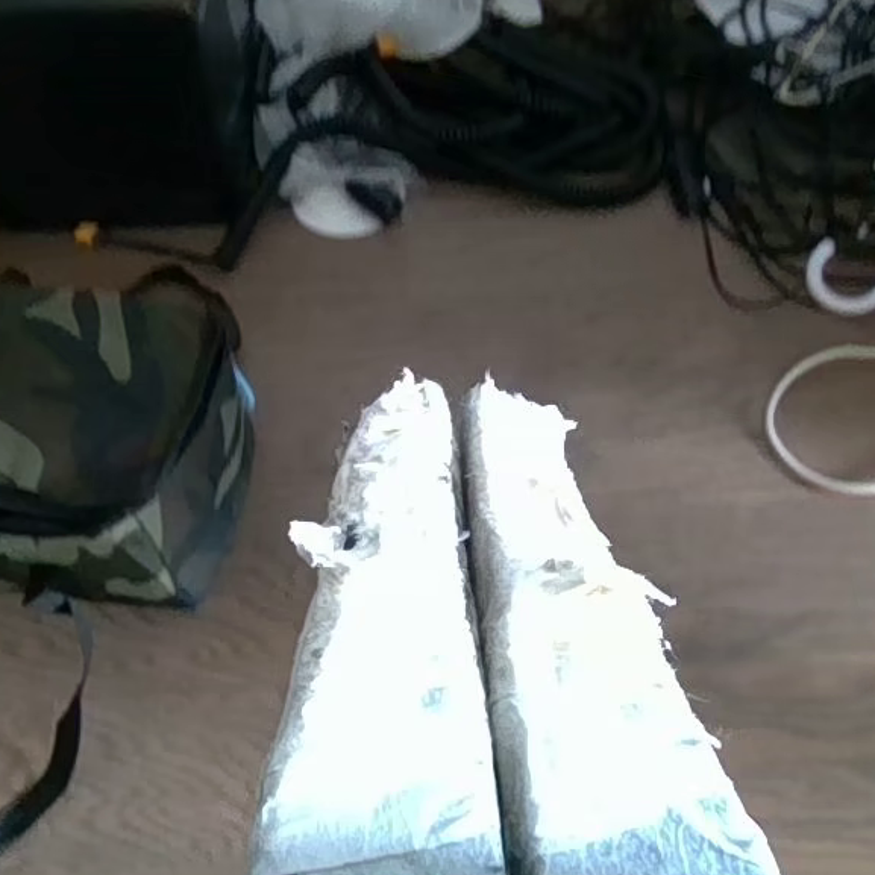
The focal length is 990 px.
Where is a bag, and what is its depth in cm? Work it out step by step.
Location: (18, 440)
Edges: (6, 847), (18, 283)
Size in pixels = √((18 − 6)² + (847 − 283)²) = 564 px
Actual size ≈ 41.5 cm
Depth = focal length × actual size / size in pixels = 990 × 41.5 / 564 = 72.8 cm
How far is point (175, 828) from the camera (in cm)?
70.9
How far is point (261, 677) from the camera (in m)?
0.77
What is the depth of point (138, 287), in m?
0.97
